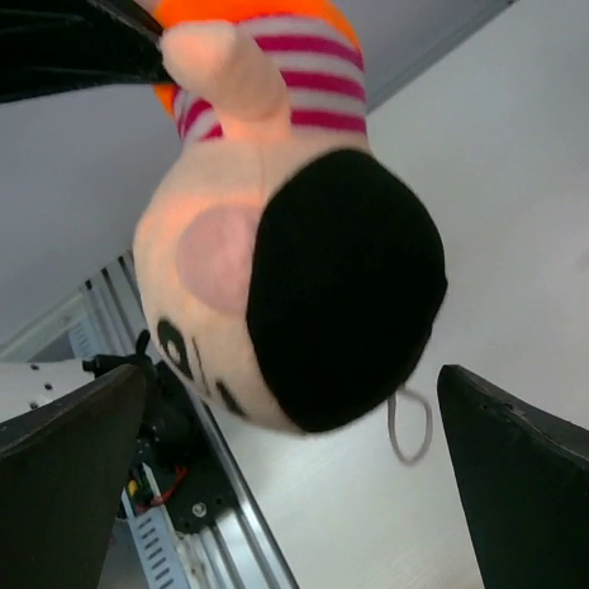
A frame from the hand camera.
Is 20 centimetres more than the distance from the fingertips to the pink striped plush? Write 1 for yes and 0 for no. 1
